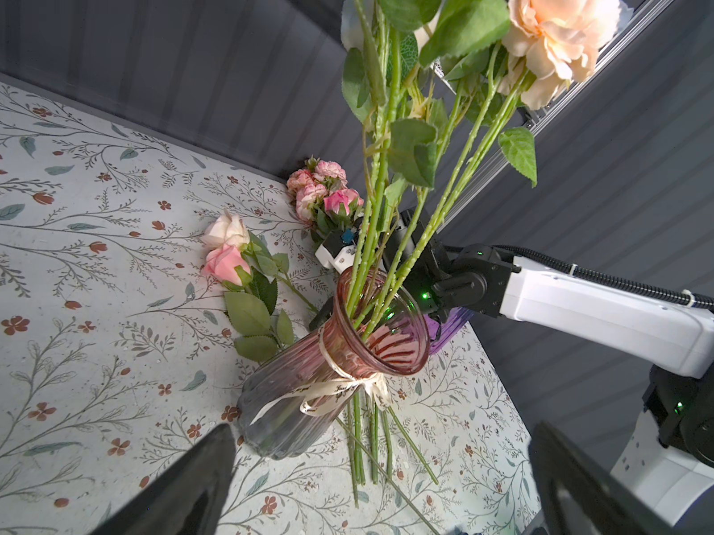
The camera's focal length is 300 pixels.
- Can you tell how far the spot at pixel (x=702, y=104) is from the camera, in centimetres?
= 55.1
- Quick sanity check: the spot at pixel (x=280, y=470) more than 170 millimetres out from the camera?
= yes
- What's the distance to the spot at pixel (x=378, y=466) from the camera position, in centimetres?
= 40.2
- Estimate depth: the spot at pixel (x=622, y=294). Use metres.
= 0.278
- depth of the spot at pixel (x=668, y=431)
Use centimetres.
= 27.4
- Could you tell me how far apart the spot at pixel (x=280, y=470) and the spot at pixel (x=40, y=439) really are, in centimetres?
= 20.1
